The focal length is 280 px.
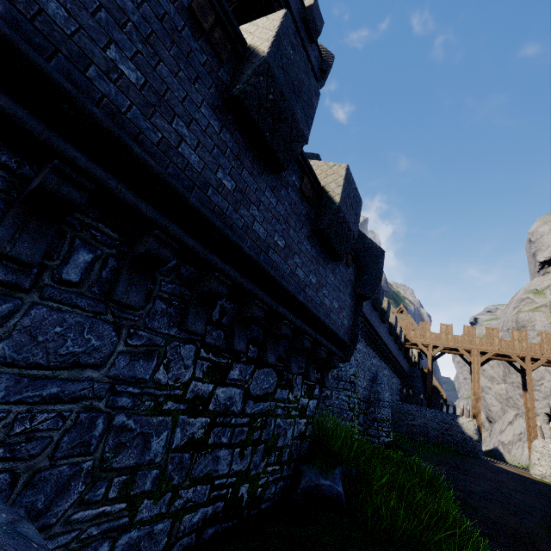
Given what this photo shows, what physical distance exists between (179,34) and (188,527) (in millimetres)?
6178

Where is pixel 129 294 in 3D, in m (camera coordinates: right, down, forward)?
(-1.54, 0.20, 2.91)

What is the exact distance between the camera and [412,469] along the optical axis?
863 centimetres

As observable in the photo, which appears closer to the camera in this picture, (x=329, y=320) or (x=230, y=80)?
(x=230, y=80)

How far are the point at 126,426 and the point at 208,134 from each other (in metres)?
3.55

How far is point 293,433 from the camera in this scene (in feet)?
20.4

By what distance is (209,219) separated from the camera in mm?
3367

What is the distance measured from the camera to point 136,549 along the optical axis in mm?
3168

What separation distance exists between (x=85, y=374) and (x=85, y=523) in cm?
148

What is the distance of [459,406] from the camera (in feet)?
230

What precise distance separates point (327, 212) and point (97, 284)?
4.46 metres

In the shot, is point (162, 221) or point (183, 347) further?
point (183, 347)

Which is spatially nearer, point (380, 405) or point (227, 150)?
point (227, 150)

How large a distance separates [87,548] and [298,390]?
4.38m

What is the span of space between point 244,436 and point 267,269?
2.95 metres

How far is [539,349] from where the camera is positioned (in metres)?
25.7

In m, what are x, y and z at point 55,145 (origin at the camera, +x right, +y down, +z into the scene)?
(-1.74, -1.03, 2.17)

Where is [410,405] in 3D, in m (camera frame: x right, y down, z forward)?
(13.82, 13.37, 28.25)

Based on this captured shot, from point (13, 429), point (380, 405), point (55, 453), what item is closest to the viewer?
point (13, 429)

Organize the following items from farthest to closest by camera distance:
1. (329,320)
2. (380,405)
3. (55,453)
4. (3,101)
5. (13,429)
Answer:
(380,405) > (329,320) > (55,453) > (13,429) > (3,101)

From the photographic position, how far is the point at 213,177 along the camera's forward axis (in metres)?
3.50

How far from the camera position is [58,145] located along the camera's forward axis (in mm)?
2191

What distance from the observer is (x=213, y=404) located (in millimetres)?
4172
